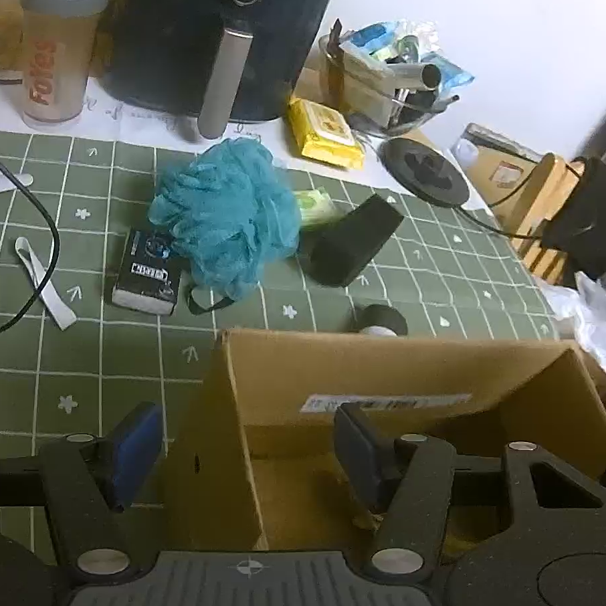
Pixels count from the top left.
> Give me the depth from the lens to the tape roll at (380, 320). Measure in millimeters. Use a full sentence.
The tape roll at (380, 320) lies at roughly 459 mm from the camera.
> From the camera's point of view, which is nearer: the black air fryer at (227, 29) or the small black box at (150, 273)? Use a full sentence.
In the comparison between the black air fryer at (227, 29) and the small black box at (150, 273), the closer to the camera is the small black box.
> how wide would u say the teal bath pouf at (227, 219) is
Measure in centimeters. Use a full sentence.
The width of the teal bath pouf at (227, 219) is 12.0 cm.
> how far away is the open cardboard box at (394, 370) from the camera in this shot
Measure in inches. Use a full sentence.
The camera is separated from the open cardboard box at (394, 370) by 10.5 in.
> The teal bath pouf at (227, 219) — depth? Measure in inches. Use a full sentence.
The z-distance from the camera to the teal bath pouf at (227, 219) is 15.5 in.
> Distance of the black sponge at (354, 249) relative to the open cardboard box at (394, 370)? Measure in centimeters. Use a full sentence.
The open cardboard box at (394, 370) and the black sponge at (354, 249) sit about 20.2 cm from each other.
